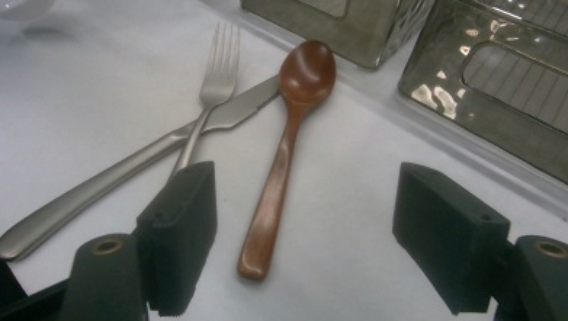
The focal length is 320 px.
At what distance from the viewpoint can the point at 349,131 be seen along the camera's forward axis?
8.53 inches

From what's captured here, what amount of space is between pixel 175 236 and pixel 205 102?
0.551 feet

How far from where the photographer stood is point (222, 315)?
146 millimetres

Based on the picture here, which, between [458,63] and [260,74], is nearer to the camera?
[458,63]

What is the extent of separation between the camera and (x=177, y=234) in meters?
0.067

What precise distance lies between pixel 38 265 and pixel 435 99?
25.4cm

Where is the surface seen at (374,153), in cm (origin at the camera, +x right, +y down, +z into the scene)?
(5.9, -0.5, 20.7)

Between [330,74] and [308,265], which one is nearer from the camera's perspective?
[308,265]

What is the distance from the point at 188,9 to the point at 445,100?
0.793 feet

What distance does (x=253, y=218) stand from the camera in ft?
0.560

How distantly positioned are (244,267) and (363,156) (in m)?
0.104

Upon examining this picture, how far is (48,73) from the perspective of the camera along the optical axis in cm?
23.7

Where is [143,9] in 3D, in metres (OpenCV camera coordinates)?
(-0.134, -0.144, 0.296)

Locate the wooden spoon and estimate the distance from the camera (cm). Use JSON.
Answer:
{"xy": [282, 161], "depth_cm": 18.8}

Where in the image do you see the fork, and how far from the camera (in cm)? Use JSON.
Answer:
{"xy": [207, 111], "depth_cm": 21.4}

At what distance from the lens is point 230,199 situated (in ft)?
0.597

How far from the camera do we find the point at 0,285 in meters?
0.146

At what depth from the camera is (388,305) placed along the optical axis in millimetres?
153

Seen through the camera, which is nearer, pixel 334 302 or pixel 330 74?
pixel 334 302
